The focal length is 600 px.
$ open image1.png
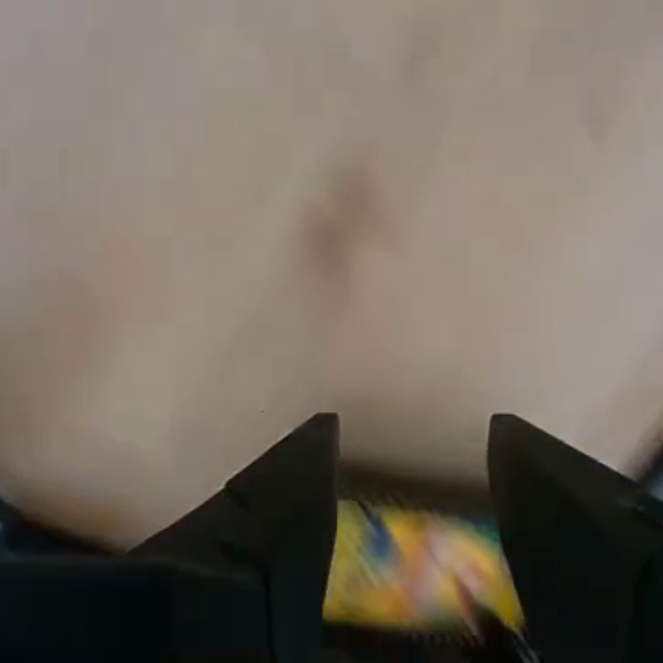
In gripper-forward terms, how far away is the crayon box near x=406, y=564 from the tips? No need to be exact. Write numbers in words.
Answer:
Seventeen centimetres
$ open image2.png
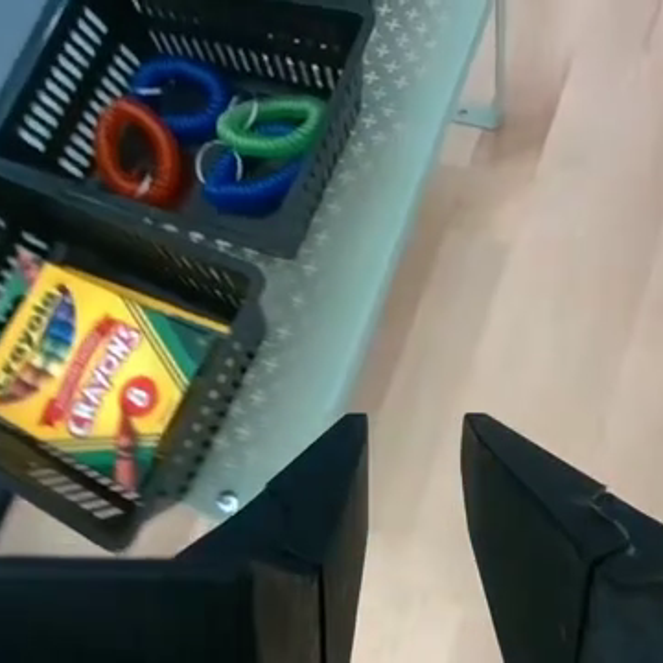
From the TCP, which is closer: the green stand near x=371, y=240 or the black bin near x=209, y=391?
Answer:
The black bin
